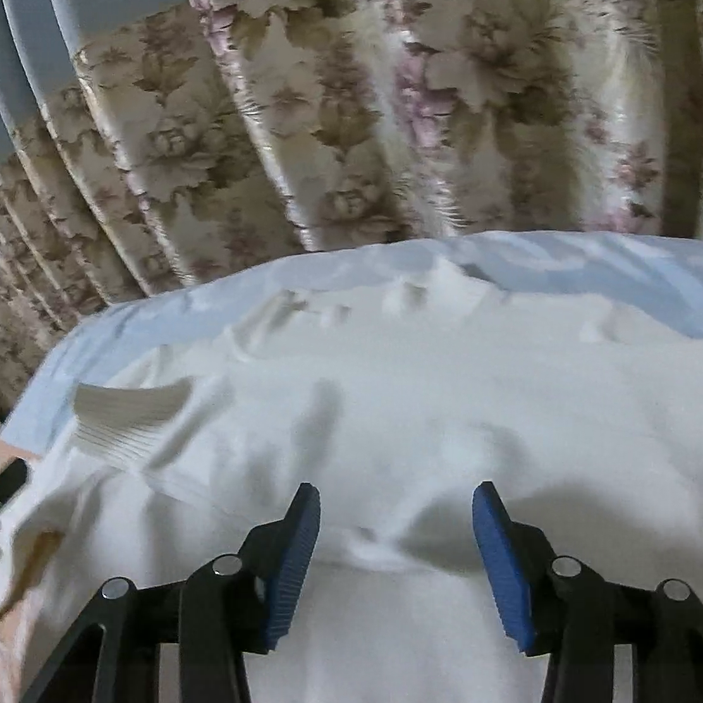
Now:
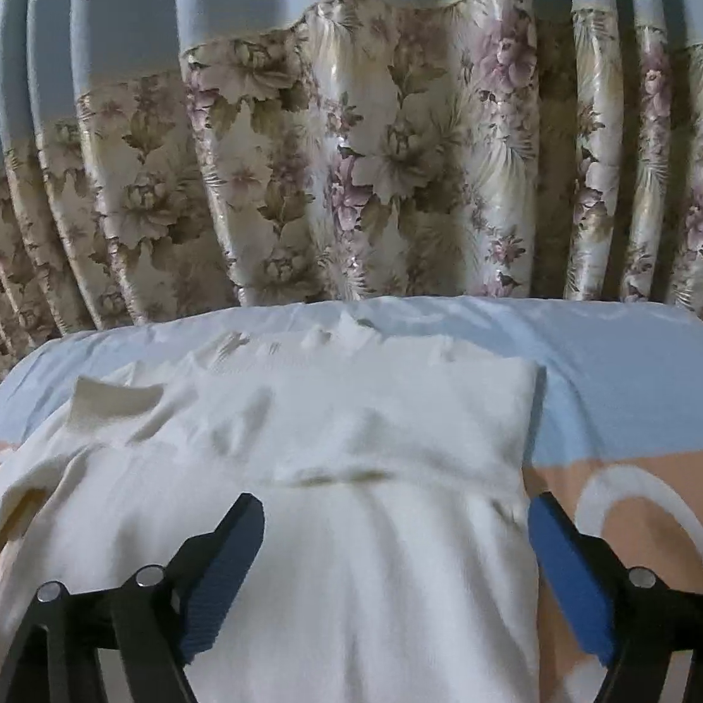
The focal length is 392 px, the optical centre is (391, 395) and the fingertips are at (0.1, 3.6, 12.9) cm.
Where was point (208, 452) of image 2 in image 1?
[244, 501]
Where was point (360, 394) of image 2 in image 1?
[479, 395]
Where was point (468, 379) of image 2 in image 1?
[645, 374]
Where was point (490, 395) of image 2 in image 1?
[680, 404]
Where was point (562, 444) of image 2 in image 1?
out of view
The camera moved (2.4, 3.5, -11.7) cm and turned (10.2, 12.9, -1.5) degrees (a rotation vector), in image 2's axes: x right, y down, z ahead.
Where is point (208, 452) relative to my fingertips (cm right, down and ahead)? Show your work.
Same point in image 1: (244, 501)
Lens distortion: significant, but it mostly cancels in the depth
Without the rotation = (244, 501) rotated by (-10.2, -12.9, 1.5) degrees = (111, 594)
Disparity in y = 594 − 452 = 142 px
Pixels from centre = 594 − 395 = 199 px
Depth = (focal length × move down − pixels from centre × move ahead) / disparity = (392 × 3.5 − 199 × (-11.7)) / 142 = (1372 − (-2328.3)) / 142 = 3700.3 / 142 = 26.1 cm
Right of the camera ≈ -13.4 cm
Down from the camera ≈ 4.1 cm
Offset = (right, down, depth) − fingertips = (-13.4, 4.1, 26.1) − (0.1, 3.6, 12.9) = (-13.5, 0.5, 13.2) cm
Between the fingers? no
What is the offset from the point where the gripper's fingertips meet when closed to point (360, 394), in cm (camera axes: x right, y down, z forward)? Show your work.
Same point in image 1: (479, 395)
Lens distortion: small
Without the rotation = (479, 395) rotated by (-10.2, -12.9, 1.5) degrees = (389, 466)
Disparity in y = 466 − 394 = 72 px
Pixels from centre = 466 − 395 = 71 px
Depth = (focal length × move down − pixels from centre × move ahead) / disparity = (392 × 3.5 − 71 × (-11.7)) / 72 = (1372 − (-830.7)) / 72 = 2202.7 / 72 = 30.6 cm
Right of the camera = (x − centre x) × depth / focal length = (360 − 391) × 30.6 / 392 = -2.4 cm
Down from the camera = (y − centre y) × depth / focal length = (394 − 395) × 30.6 / 392 = -0.1 cm
Offset = (right, down, depth) − fingertips = (-2.4, -0.1, 30.6) − (0.1, 3.6, 12.9) = (-2.5, -3.7, 17.7) cm
Between the fingers? no
